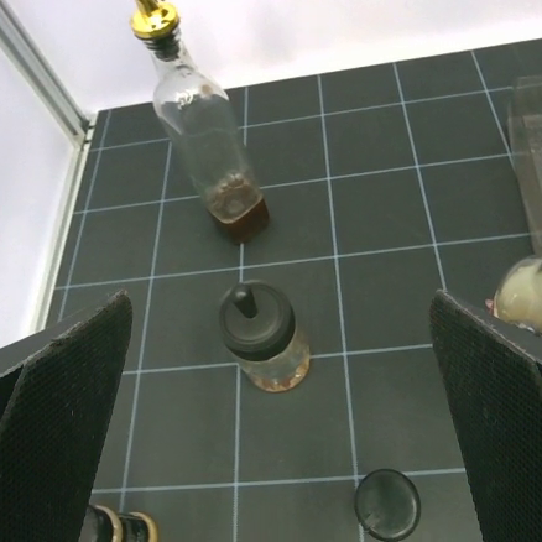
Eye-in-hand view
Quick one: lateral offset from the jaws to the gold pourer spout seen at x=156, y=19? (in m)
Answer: 0.090 m left
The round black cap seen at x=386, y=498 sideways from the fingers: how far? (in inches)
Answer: 2.5 in right
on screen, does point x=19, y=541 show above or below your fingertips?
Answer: below
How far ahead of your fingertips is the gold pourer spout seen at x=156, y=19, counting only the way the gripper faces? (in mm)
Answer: ~265 mm
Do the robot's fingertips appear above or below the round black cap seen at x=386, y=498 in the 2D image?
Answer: above
